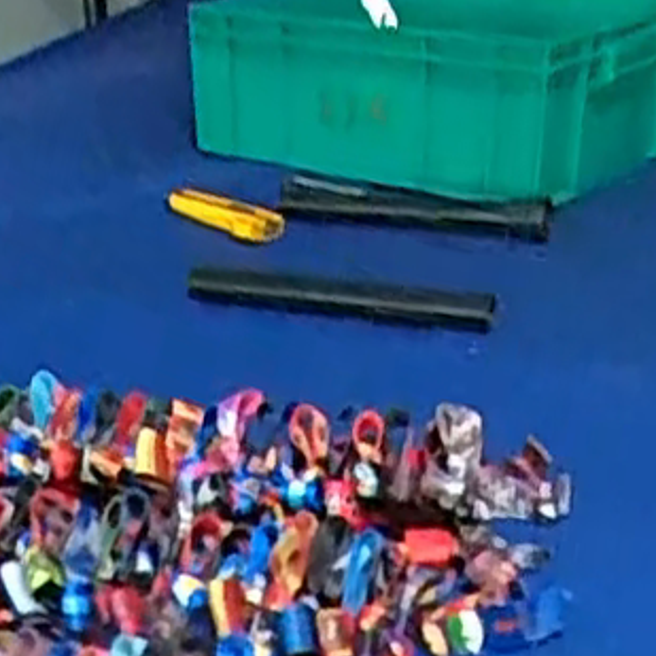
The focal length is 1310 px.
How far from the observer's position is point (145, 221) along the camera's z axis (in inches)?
45.75

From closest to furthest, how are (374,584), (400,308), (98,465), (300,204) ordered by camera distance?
(374,584)
(98,465)
(400,308)
(300,204)

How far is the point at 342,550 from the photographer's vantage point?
0.587 meters

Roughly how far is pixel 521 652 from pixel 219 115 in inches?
31.03

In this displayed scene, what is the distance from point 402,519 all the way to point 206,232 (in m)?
0.529

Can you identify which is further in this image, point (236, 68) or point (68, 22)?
point (68, 22)

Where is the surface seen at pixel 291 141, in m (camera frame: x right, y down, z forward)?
(-0.034, -0.174, 1.238)

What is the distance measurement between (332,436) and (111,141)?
1.812ft

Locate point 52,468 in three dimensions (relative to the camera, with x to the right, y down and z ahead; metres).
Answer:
(-0.142, 0.072, 0.663)

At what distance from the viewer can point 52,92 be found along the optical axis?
1182mm

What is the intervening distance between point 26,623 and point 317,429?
7.76 inches

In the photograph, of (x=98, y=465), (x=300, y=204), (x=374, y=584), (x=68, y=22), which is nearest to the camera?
(x=374, y=584)

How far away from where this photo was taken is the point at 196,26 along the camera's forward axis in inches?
46.91

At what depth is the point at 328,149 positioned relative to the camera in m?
1.221

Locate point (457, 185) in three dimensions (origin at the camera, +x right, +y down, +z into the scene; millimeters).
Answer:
(115, -127, 1200)

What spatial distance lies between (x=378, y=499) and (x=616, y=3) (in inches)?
20.98

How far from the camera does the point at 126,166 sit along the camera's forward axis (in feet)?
3.812

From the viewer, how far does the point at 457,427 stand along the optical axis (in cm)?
68.5

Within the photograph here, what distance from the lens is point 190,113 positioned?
4.150 feet

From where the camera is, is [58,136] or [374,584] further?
[58,136]

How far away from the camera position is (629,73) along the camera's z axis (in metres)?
1.140

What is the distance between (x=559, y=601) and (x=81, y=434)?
29.8cm

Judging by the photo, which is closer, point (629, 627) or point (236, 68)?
point (629, 627)
